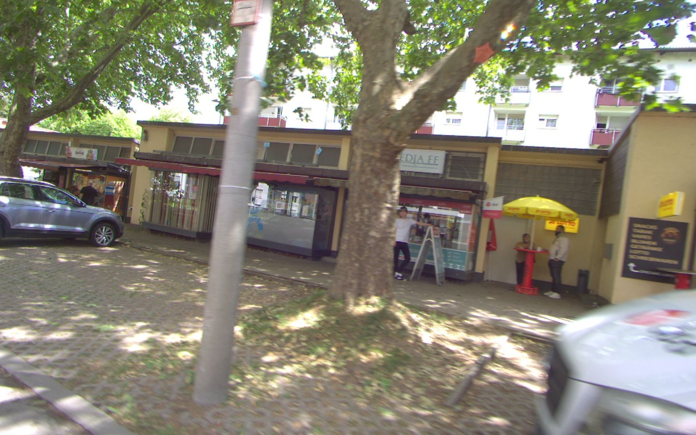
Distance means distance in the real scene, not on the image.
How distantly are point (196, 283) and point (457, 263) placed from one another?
21.1 ft

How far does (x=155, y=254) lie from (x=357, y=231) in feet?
25.2

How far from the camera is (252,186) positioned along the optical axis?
2975mm

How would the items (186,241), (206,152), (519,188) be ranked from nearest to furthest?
(519,188)
(186,241)
(206,152)

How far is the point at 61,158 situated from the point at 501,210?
890 inches

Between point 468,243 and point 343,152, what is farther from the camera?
point 343,152

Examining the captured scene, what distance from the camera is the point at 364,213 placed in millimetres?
5292

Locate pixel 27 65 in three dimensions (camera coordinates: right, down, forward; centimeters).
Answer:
(-475, -217, 594)

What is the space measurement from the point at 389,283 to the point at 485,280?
23.2 feet

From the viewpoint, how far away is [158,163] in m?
12.9

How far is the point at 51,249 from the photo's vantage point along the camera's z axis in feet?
31.8

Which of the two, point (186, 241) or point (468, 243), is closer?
point (468, 243)

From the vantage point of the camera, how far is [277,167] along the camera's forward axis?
40.0ft

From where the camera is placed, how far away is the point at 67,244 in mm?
10760

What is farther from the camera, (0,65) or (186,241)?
(186,241)

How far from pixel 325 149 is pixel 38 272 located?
333 inches

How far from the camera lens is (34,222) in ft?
30.6

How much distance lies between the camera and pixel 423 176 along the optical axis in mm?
11840

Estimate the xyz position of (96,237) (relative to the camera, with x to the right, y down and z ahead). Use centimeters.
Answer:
(-690, 54, 1079)

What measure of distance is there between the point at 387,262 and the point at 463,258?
531 cm

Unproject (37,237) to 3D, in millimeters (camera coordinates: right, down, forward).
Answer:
(-7443, 459, 9432)

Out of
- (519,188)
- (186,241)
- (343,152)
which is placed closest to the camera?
(519,188)

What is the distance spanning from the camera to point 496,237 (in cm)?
1143
